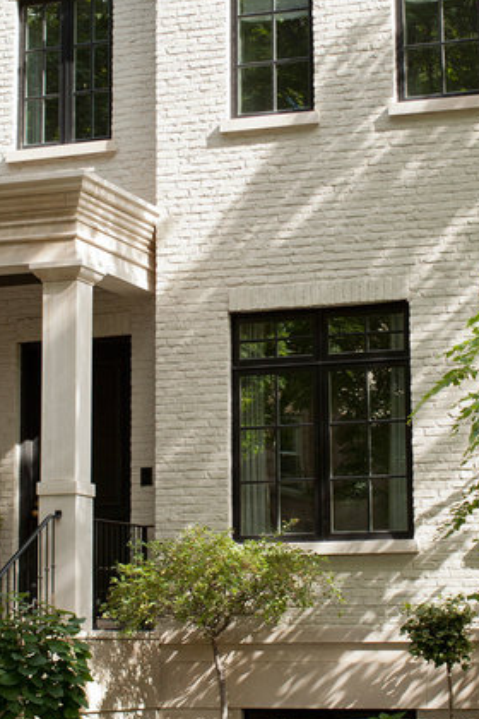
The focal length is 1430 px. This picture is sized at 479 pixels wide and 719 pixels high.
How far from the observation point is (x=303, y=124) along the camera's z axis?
12.0 metres

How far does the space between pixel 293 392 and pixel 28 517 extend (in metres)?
2.75

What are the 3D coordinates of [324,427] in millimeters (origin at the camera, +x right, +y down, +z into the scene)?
(696, 554, 11778)

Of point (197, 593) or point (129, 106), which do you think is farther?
point (129, 106)

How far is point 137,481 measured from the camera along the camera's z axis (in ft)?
40.7

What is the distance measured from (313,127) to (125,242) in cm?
186

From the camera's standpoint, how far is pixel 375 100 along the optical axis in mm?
11926

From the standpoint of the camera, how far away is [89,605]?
10.9m

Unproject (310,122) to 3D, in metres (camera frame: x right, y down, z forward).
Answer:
(0.60, -1.99, 11.99)

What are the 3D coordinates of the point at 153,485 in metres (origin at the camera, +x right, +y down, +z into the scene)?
(-0.74, 1.08, 12.34)

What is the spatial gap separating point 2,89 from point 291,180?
3.17 m

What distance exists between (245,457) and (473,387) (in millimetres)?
2007

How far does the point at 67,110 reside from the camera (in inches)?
521

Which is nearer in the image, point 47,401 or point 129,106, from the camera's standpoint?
point 47,401

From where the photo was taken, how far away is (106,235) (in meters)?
11.6

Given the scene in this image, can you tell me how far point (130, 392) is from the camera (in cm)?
1278

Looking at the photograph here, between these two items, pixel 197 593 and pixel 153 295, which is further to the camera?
pixel 153 295

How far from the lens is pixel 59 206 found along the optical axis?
11.0m

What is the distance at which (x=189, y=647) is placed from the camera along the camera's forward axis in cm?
1168

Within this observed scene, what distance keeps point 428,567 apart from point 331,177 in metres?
3.31

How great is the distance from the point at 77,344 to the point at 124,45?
11.4 ft
